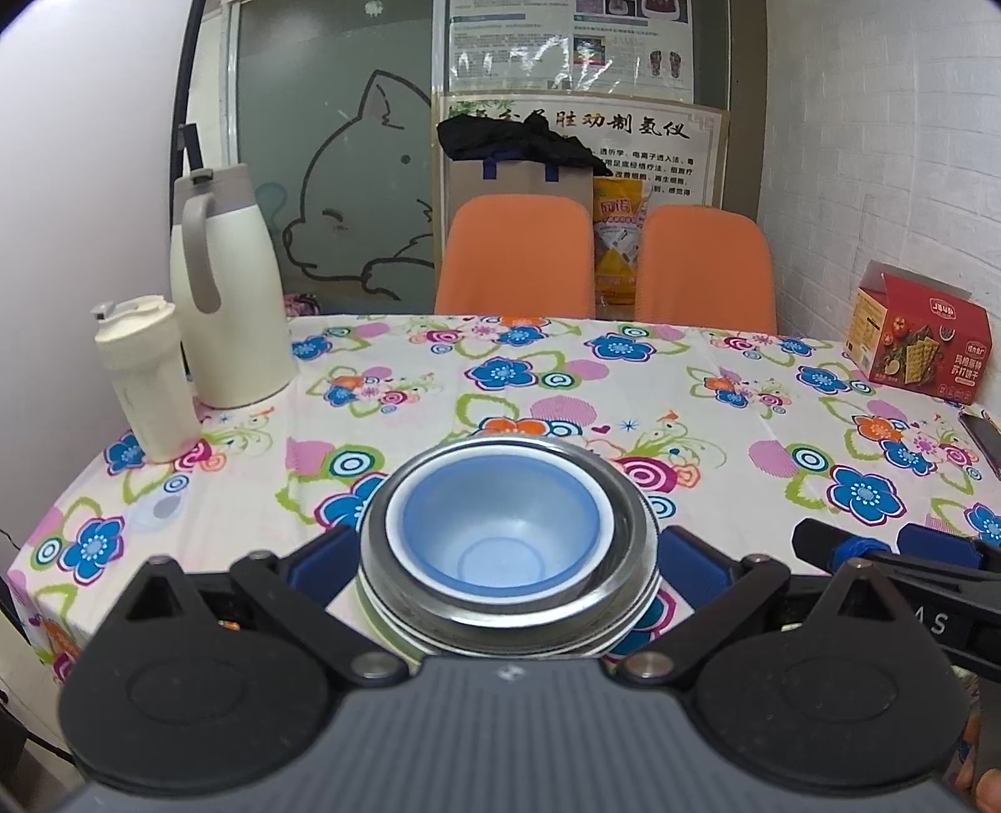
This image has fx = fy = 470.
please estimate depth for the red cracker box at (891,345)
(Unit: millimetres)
485 millimetres
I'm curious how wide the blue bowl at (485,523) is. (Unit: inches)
4.5 inches
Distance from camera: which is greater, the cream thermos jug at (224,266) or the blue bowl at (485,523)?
the cream thermos jug
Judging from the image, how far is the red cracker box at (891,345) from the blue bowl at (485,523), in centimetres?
59.9 centimetres
